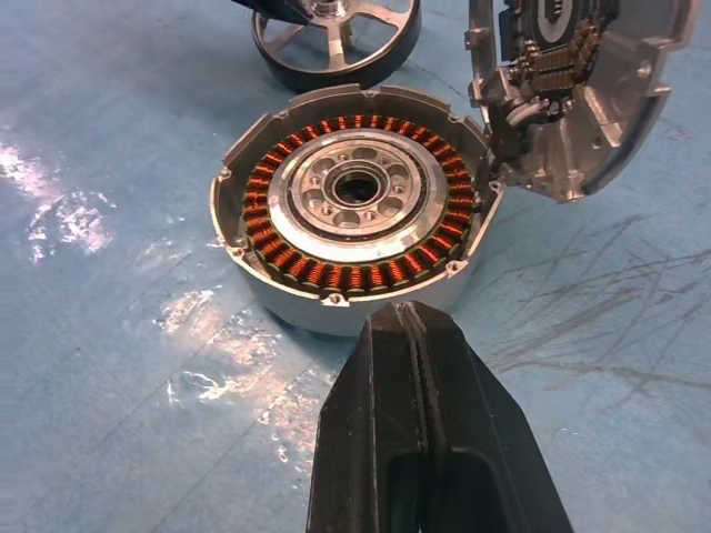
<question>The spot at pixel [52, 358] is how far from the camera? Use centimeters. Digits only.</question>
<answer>14.5</answer>
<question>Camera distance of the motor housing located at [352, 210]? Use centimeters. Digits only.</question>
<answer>13.7</answer>
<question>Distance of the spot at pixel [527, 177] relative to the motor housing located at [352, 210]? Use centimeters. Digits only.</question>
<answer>5.1</answer>
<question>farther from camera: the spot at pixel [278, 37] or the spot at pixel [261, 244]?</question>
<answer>spot at pixel [278, 37]</answer>
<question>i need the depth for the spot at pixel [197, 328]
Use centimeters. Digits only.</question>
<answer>14.8</answer>
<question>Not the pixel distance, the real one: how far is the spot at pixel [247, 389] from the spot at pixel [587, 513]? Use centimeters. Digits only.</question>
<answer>10.0</answer>
